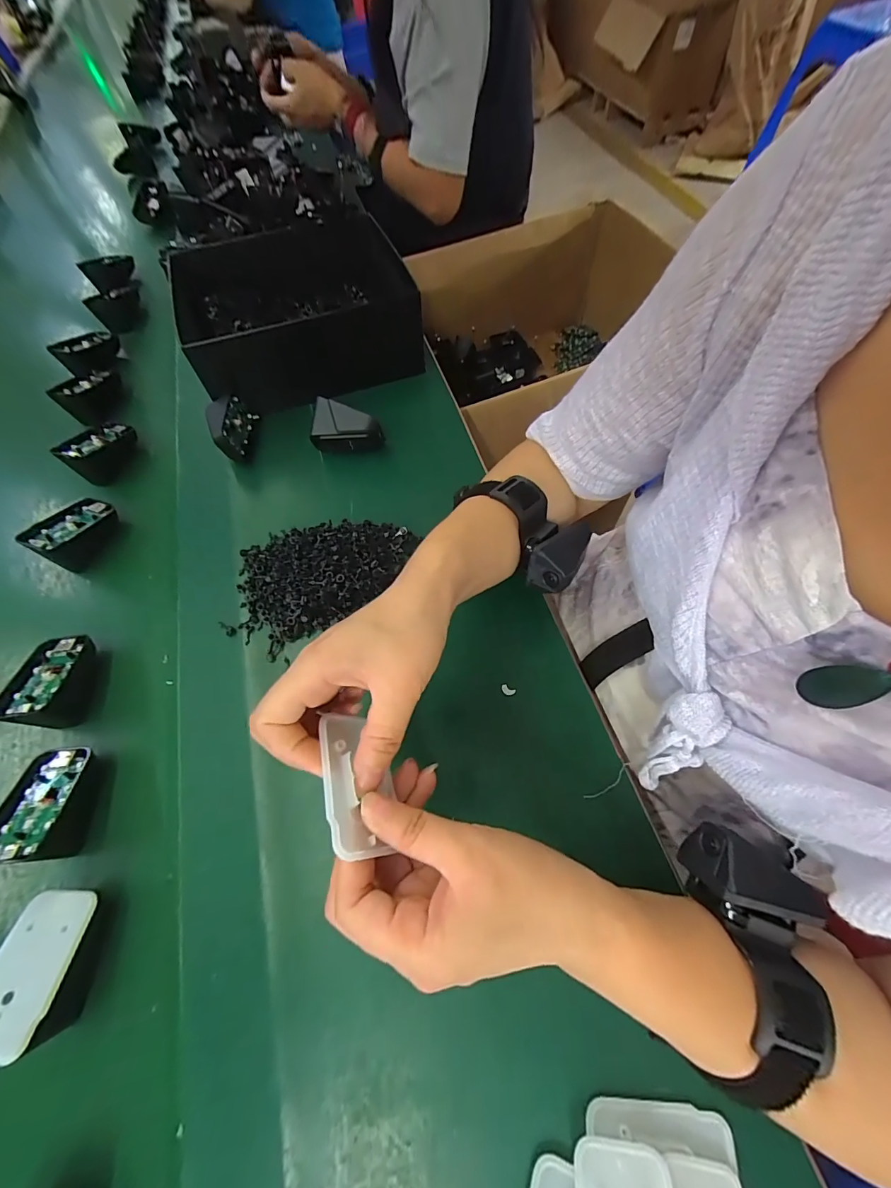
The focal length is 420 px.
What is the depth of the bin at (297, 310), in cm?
47.8
